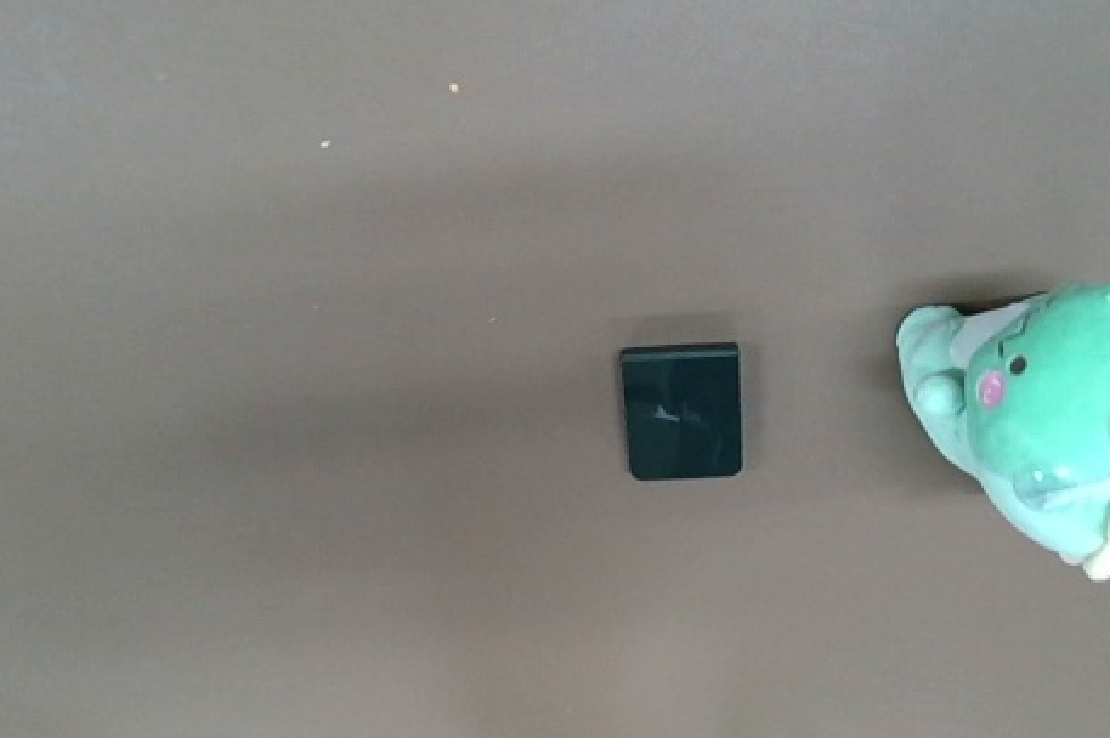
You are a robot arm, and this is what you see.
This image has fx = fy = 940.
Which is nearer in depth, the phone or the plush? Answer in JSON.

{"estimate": "plush"}

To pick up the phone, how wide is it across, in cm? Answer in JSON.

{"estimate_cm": 7.2}

